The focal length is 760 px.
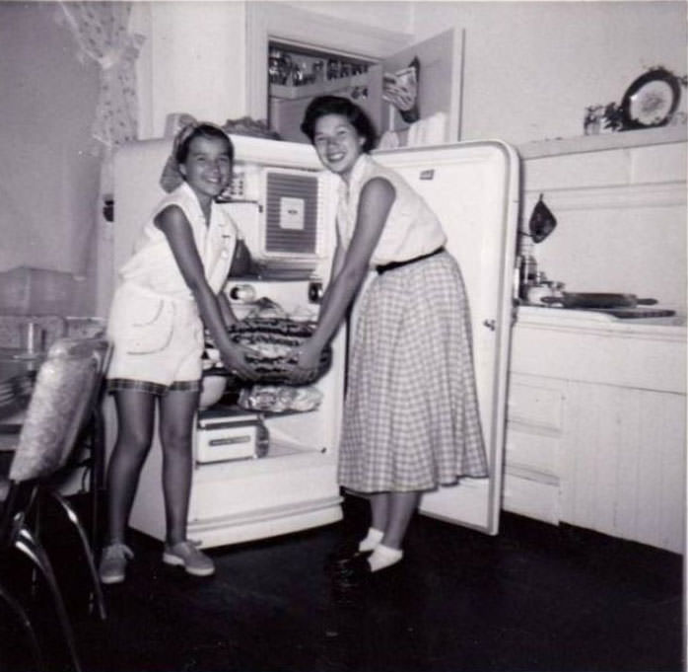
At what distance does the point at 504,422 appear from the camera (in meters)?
2.77

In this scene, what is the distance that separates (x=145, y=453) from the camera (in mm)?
2275

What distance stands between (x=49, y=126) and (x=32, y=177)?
0.20m

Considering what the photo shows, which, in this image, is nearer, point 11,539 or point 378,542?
point 11,539

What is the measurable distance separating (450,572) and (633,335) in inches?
39.9

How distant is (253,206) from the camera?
2.76 metres

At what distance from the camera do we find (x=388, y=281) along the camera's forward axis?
90.3 inches

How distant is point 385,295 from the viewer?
2285 millimetres

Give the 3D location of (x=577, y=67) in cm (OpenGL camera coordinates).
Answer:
(104, 119, -337)

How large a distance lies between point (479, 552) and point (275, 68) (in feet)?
11.1

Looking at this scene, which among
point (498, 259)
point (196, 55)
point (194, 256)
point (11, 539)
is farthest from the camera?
point (196, 55)

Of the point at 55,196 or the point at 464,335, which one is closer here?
the point at 464,335

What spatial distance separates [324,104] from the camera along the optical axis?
2195 millimetres

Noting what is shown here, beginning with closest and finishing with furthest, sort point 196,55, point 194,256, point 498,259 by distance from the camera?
point 194,256 < point 498,259 < point 196,55

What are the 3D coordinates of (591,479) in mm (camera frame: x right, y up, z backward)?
(890, -513, -2723)

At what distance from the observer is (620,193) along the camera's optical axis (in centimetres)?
313

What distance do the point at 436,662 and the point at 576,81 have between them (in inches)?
102

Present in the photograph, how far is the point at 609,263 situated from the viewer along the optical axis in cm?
320

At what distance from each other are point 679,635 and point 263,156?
75.5 inches

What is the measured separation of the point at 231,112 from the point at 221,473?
166cm

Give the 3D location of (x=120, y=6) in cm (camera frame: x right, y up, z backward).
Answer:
(-87, 128, -295)

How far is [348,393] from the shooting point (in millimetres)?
2445
